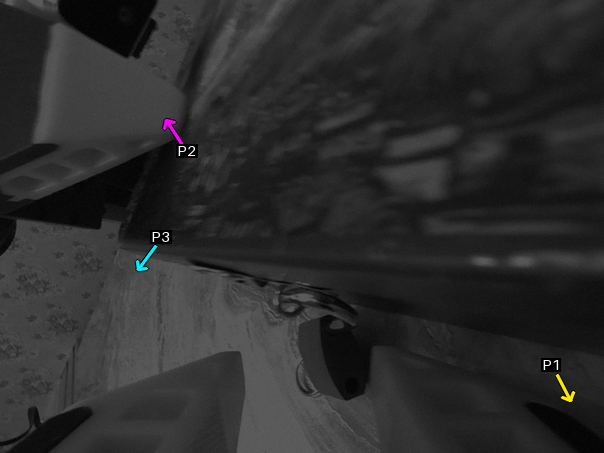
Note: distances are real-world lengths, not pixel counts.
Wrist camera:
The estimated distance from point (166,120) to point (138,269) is 376 millimetres.
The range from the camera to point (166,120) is 111 millimetres.
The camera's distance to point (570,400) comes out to 75 millimetres.
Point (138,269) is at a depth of 441 millimetres.
